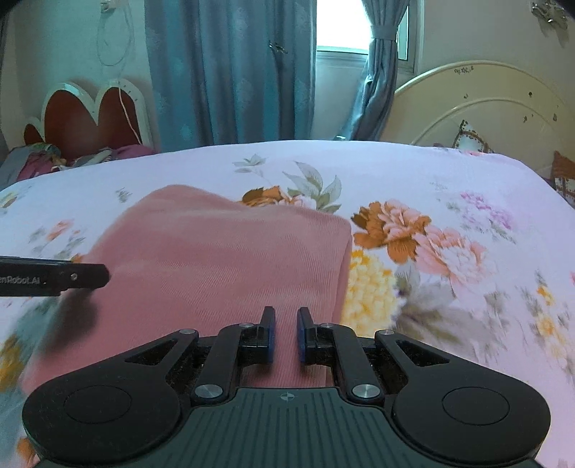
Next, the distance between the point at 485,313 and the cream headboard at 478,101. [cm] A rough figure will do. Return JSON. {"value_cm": 139}
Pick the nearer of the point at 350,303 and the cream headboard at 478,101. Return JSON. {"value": "point at 350,303"}
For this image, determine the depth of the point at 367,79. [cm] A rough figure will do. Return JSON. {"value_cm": 102}
